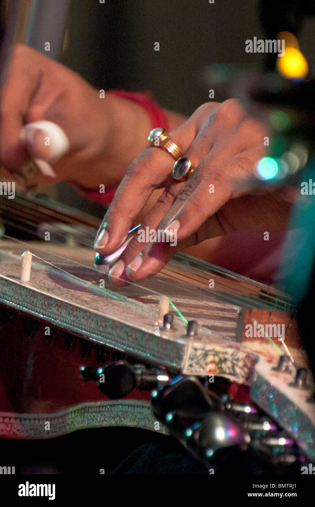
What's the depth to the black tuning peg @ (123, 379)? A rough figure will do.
approximately 32 centimeters
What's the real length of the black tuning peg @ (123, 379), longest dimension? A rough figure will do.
approximately 4 centimeters
